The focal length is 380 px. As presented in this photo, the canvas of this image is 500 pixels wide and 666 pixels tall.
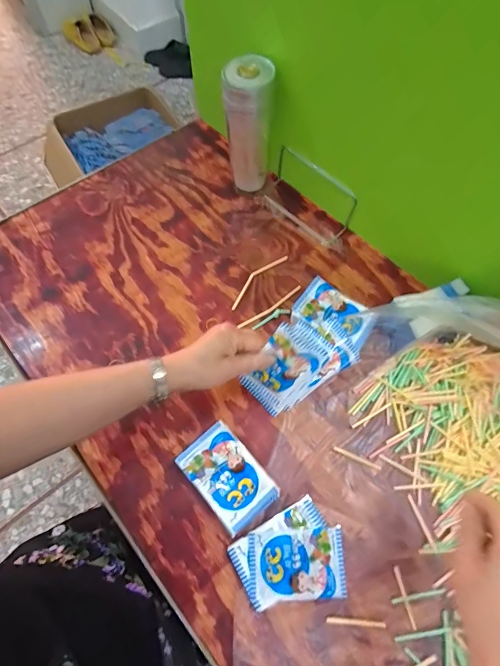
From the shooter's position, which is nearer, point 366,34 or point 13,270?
point 13,270

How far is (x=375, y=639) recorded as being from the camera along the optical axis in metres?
0.403

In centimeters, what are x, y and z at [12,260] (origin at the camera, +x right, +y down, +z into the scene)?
(-36.7, -11.2, 59.1)

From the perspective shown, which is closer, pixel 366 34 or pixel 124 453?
pixel 124 453

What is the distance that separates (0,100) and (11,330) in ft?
5.121

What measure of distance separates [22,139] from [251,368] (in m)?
1.678

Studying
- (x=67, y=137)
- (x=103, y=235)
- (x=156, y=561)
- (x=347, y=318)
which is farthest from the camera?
(x=67, y=137)

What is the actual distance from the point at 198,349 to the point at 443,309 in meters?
0.288

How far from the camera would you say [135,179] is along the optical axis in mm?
647

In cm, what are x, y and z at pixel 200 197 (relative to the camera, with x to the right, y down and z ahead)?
(-8.4, -22.8, 64.3)

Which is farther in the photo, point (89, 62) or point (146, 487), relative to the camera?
point (89, 62)

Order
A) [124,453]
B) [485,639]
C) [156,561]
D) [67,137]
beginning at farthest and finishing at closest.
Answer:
[67,137]
[124,453]
[156,561]
[485,639]

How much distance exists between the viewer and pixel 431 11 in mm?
662

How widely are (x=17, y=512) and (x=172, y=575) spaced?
2.583 feet

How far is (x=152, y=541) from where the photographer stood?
435 mm

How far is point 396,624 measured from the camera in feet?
1.340

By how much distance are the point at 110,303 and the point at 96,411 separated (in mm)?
223

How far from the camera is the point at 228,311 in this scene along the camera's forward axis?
0.556 metres

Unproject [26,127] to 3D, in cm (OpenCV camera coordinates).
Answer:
(-90.9, -83.7, 155.2)

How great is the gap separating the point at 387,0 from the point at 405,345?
0.577 m

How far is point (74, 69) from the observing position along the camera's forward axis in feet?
5.198

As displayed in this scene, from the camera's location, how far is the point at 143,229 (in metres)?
0.611

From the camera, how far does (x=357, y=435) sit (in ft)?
1.608
